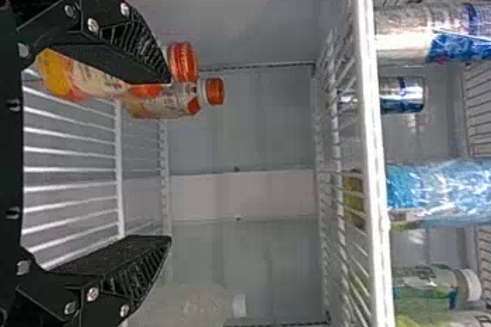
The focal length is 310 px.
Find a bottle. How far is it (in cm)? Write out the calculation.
Location: (462, 191)
Opposite edges: (477, 159), (481, 223)
Size in the image = √((481 − 477)² + (223 − 159)²) = 64 px
Physical size ≈ 5.9 cm
Depth = focal length × physical size / size in the image = 310 × 5.9 / 64 = 28.6 cm
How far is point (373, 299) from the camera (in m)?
0.218
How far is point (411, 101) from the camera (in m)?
0.413
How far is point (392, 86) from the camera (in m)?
0.410
